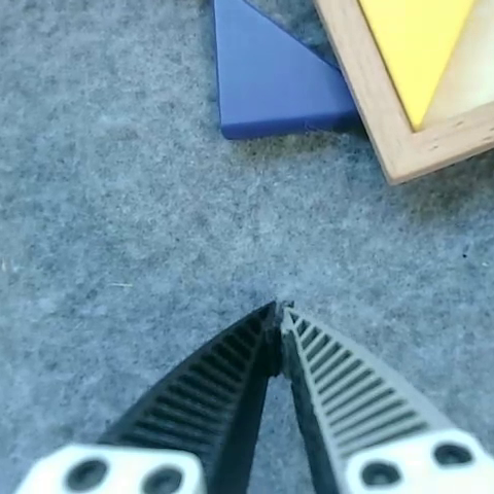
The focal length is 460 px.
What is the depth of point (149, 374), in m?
0.141
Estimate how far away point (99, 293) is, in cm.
14.6
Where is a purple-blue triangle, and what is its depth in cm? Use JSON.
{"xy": [278, 87], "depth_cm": 12.8}
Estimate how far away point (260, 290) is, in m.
0.136
